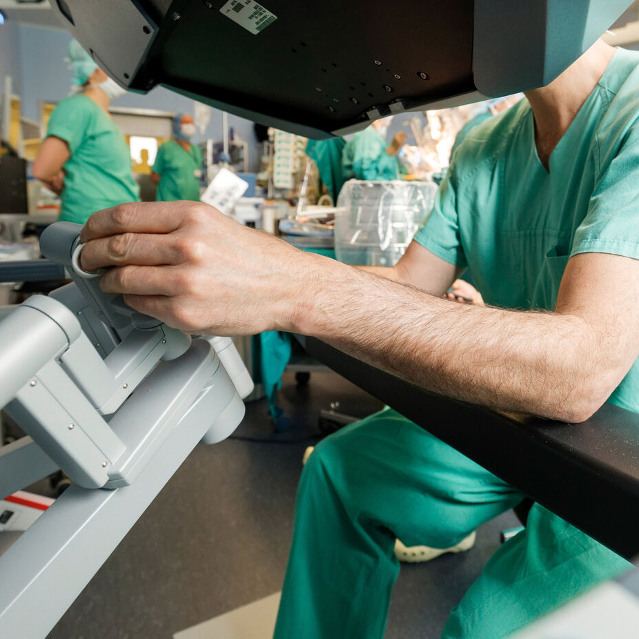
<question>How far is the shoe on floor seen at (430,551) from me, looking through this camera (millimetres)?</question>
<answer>about 1587 mm</answer>
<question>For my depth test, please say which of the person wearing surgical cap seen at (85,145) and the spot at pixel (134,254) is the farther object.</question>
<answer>the person wearing surgical cap seen at (85,145)</answer>
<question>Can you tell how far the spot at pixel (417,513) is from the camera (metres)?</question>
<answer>about 1.020 m</answer>
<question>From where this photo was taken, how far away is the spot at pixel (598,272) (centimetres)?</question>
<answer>about 82.8 cm</answer>
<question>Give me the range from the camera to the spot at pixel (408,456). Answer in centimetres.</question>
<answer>about 102.9 cm</answer>
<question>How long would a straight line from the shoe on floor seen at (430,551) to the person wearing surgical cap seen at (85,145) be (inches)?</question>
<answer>about 77.0 in</answer>
